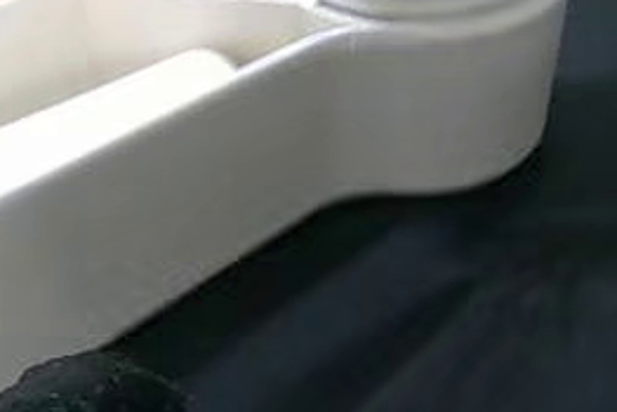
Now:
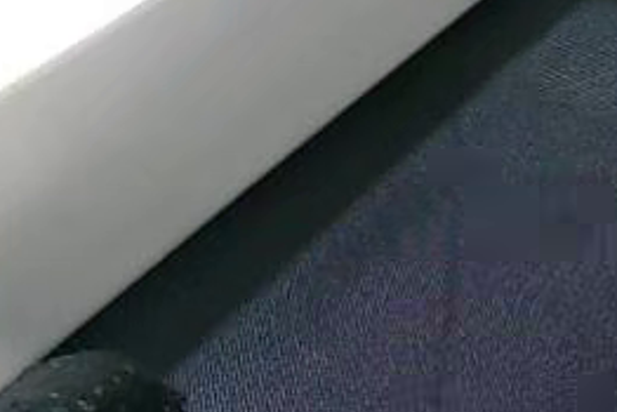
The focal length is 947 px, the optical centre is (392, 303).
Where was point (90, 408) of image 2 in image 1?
on the gripper
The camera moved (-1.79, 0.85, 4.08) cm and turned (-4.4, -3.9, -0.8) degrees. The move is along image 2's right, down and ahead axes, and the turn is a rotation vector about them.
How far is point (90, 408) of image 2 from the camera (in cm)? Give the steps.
In image 1: it moves with the camera, so can't triangulate
Estimated depth ≈ 8.0 cm
